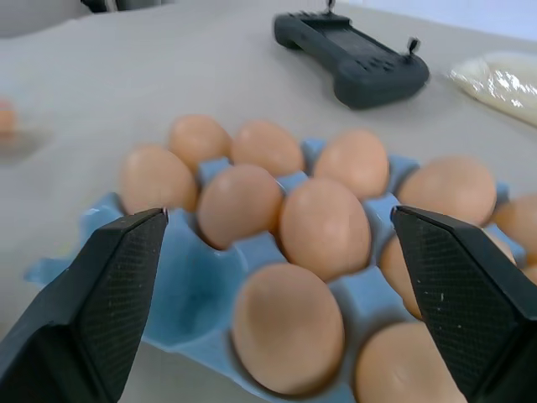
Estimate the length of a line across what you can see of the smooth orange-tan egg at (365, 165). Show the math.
True size ≈ 3.9 cm
Edges: (326, 146), (388, 176)
Size in the image = sqrt((388 - 326)^2 + (176 - 146)^2) = 69 px
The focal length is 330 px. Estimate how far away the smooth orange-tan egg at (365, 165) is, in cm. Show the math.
Distance = focal length * true size / size in the image = 330 * 3.9 / 69 = 18.7 cm
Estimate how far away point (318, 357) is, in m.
0.11
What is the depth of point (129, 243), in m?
0.07
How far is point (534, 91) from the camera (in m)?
0.29
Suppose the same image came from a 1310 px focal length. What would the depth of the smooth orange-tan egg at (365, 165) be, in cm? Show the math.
Distance = focal length * true size / size in the image = 1310 * 3.9 / 69 = 74.0 cm
